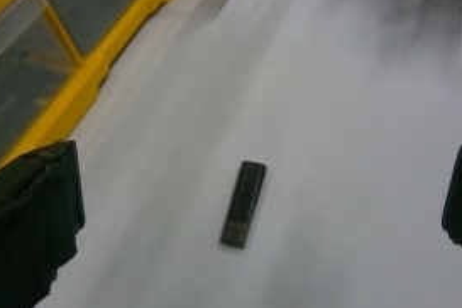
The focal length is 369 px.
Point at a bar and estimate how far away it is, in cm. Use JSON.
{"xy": [244, 204], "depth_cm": 24.7}
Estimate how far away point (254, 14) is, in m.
0.37
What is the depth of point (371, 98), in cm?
29.4
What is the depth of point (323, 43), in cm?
33.7
